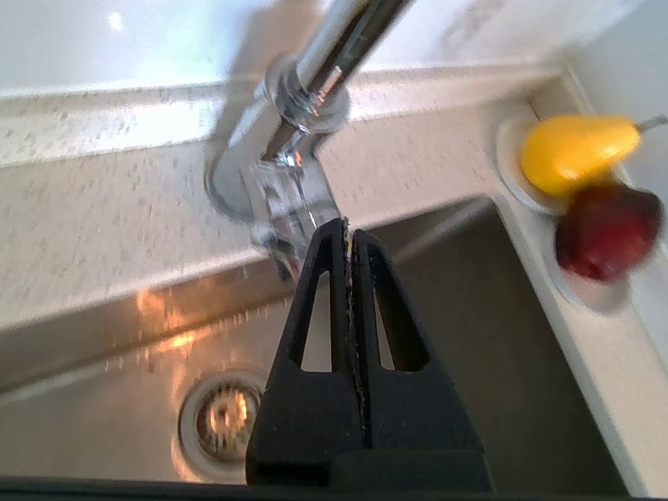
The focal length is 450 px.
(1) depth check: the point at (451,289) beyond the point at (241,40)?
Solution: Yes
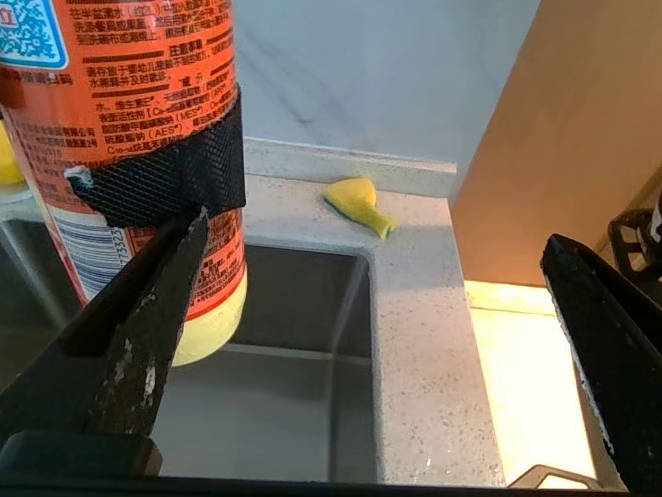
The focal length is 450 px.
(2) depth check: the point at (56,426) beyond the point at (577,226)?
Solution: No
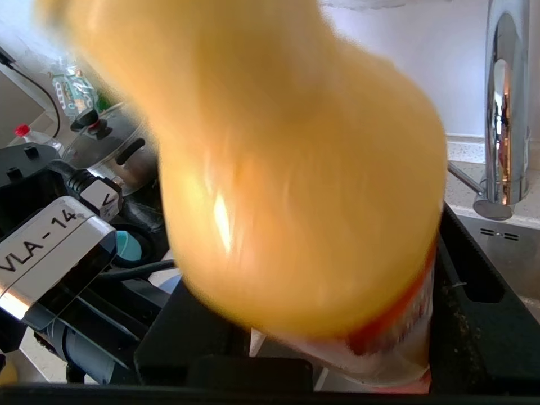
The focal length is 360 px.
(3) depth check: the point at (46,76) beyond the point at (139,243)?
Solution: Yes
